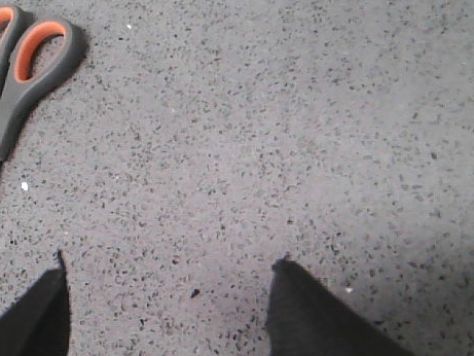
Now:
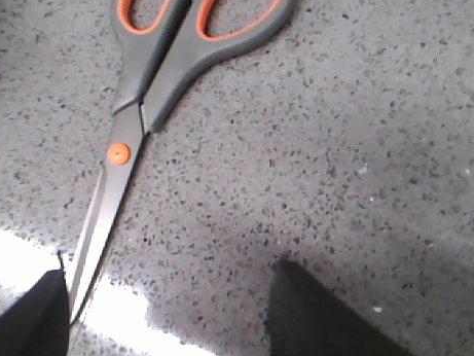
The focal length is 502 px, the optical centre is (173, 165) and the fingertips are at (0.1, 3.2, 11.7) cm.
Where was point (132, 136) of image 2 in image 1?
out of view
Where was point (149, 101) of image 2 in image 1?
out of view
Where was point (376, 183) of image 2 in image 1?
[170, 132]
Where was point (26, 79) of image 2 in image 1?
out of view
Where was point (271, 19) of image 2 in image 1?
[64, 53]
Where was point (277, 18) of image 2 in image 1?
[68, 52]
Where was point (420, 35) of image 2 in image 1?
[171, 31]
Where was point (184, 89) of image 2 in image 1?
[19, 123]
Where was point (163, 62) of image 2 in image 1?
out of view
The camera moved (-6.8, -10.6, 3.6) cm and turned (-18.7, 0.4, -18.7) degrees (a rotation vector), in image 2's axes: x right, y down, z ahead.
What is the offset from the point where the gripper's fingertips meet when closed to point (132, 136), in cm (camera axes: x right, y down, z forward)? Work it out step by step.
Same point in image 1: out of view, so can't triangulate
Depth ~ 22.3 cm
Right of the camera = (x - centre x) * depth / focal length = (132 - 173) * 22.3 / 502 = -1.8 cm
Down from the camera = (y - centre y) * depth / focal length = (136 - 165) * 22.3 / 502 = -1.3 cm
Offset = (right, down, depth) - fingertips = (-1.8, -1.3, 22.3) - (0.1, 3.2, 11.7) = (-1.9, -4.5, 10.6) cm
Would the fingertips close on that exact spot? no
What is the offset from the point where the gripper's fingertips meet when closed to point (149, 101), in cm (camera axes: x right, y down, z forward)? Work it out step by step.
Same point in image 1: out of view, so can't triangulate
Depth ~ 22.1 cm
Right of the camera = (x - centre x) * depth / focal length = (149 - 173) * 22.1 / 502 = -1.1 cm
Down from the camera = (y - centre y) * depth / focal length = (101 - 165) * 22.1 / 502 = -2.8 cm
Offset = (right, down, depth) - fingertips = (-1.1, -2.8, 22.1) - (0.1, 3.2, 11.7) = (-1.2, -6.0, 10.4) cm
Would the fingertips close on that exact spot? no
